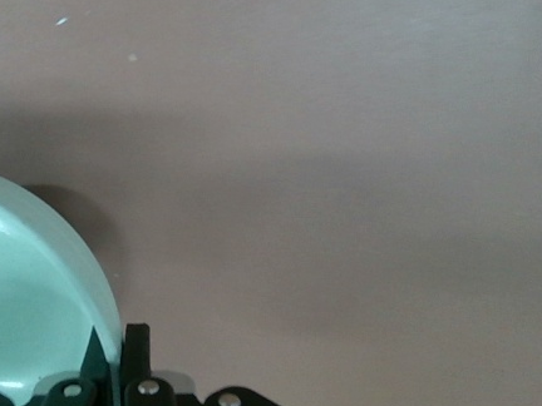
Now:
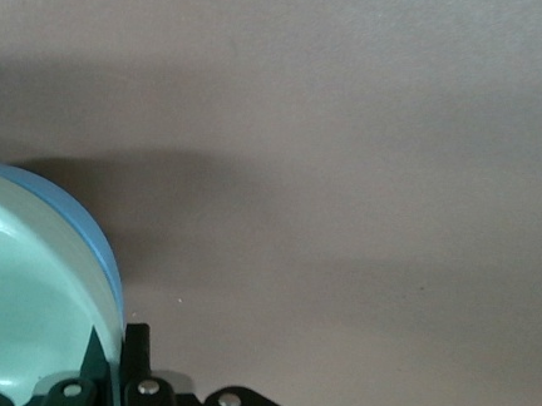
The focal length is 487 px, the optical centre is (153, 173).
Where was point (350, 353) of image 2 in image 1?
[224, 304]
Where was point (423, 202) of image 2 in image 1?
[254, 202]
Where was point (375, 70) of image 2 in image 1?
[215, 124]
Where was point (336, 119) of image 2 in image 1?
[196, 153]
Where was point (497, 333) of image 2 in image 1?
[312, 285]
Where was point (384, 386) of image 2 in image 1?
[249, 325]
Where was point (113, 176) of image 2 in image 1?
[66, 194]
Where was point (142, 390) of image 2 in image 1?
on the gripper
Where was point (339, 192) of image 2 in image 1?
[203, 198]
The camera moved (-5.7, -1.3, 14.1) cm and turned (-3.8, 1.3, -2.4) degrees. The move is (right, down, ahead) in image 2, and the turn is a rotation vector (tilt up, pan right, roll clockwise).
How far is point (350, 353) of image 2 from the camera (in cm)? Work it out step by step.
In image 1: (224, 304)
Lens distortion: small
Without the rotation = (224, 304) rotated by (3.8, -1.3, 2.4) degrees = (207, 272)
Parallax in x = 207 - 350 = -143 px
Pixels from centre = 207 - 153 = 54 px
Depth = (focal length * move right - pixels from centre * move ahead) / parallax = (487 * (-5.7) - 54 * 14.1) / (-143) = (-2775.9 - 761.4) / (-143) = -3537.3 / (-143) = 24.7 cm
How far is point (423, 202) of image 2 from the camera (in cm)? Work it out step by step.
In image 1: (254, 202)
Lens distortion: small
Without the rotation = (254, 202) rotated by (3.8, -1.3, 2.4) degrees = (242, 174)
Parallax in x = 242 - 423 = -181 px
Pixels from centre = 242 - 153 = 89 px
Depth = (focal length * move right - pixels from centre * move ahead) / parallax = (487 * (-5.7) - 89 * 14.1) / (-181) = (-2775.9 - 1254.9) / (-181) = -4030.8 / (-181) = 22.3 cm
